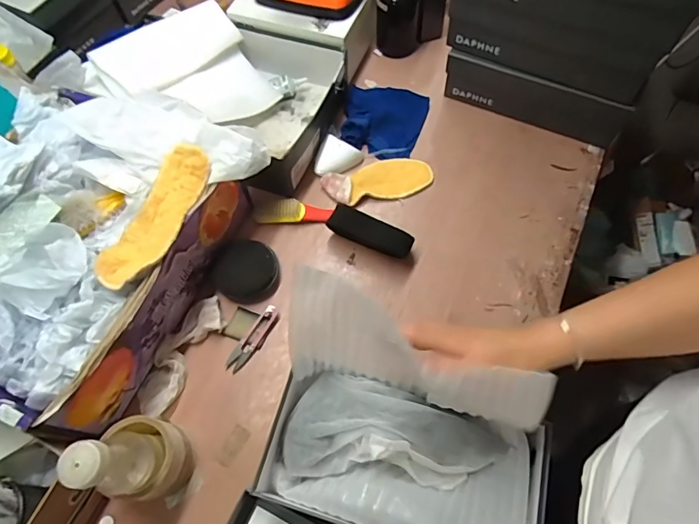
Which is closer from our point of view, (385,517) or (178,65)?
(385,517)

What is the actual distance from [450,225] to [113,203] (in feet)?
1.586

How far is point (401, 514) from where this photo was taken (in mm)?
468

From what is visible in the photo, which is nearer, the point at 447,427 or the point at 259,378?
the point at 447,427

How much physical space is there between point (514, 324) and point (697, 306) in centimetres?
27.1

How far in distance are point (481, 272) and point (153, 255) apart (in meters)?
0.448

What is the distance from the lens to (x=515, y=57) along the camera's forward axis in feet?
2.283

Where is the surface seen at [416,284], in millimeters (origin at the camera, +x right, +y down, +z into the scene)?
(99, 33, 664)

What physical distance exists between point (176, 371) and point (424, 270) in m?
0.376

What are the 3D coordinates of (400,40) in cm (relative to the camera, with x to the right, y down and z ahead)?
(9.9, -43.2, 88.3)

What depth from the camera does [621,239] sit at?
1.062 metres

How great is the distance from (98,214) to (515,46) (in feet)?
2.082

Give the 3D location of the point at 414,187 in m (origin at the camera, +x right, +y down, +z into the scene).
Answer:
(0.105, -0.122, 0.738)

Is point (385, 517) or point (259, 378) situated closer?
point (385, 517)

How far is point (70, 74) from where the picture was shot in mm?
691

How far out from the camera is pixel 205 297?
658 millimetres

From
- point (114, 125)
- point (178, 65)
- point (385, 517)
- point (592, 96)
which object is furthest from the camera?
point (178, 65)

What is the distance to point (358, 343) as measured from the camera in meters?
0.473

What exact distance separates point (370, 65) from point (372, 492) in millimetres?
729

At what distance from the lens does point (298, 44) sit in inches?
30.60

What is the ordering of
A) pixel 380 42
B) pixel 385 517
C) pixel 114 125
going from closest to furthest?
pixel 385 517 → pixel 114 125 → pixel 380 42

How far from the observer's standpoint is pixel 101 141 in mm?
566

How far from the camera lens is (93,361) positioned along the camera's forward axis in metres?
0.492
